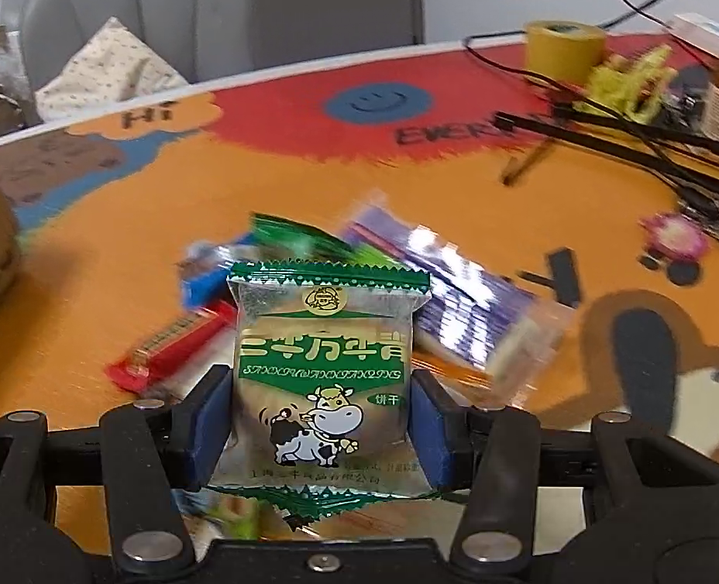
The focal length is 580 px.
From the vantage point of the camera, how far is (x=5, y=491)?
2.51 inches

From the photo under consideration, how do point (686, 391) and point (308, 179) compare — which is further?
point (308, 179)

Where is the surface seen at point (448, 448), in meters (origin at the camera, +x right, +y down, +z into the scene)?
(0.016, 0.028, 0.101)

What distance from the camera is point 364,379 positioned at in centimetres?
13.8

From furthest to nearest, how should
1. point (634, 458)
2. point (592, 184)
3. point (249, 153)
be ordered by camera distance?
1. point (249, 153)
2. point (592, 184)
3. point (634, 458)

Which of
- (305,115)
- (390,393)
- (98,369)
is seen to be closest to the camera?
(390,393)

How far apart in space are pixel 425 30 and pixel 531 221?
1.892 meters

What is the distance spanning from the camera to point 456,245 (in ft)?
1.111

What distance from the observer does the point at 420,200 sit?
376 mm

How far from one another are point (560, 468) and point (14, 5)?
2088 mm

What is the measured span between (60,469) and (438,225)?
29.4cm

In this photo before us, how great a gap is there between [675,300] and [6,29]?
79.78 inches

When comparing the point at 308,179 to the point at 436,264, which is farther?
the point at 308,179

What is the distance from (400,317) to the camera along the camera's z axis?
15.0 cm

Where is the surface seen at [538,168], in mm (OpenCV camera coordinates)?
(130, -87, 399)

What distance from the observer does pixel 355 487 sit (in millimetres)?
130

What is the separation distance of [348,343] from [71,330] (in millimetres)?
227

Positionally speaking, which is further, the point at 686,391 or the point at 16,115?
the point at 16,115

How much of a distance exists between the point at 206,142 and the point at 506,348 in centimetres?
32.7

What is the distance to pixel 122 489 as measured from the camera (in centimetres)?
6.9

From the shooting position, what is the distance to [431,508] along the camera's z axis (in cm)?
21.2

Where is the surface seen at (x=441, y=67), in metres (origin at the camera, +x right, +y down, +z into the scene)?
(0.086, -0.227, 0.558)

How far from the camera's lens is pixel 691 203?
340 mm
